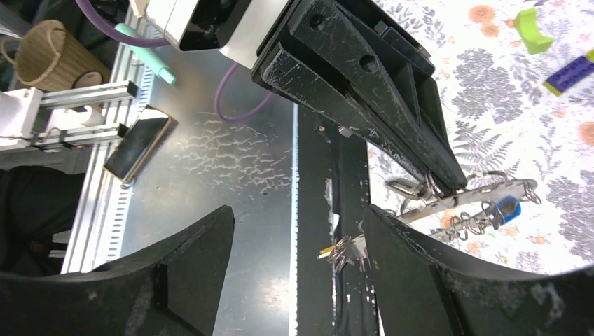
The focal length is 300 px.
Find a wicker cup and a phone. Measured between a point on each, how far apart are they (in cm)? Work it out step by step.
Wicker cup: pixel (52, 61), depth ≈ 171.2 cm
Phone: pixel (129, 157), depth ≈ 62.3 cm
Offset in the image plane ≈ 121.7 cm
Depth offset = 171.2 - 62.3 = 108.9 cm
Straight-line distance = sqrt(offset in the image plane^2 + depth offset^2) = sqrt(121.7^2 + 108.9^2) = 163.3 cm
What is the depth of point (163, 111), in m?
0.66
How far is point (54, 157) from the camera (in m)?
0.85
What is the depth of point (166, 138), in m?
0.63
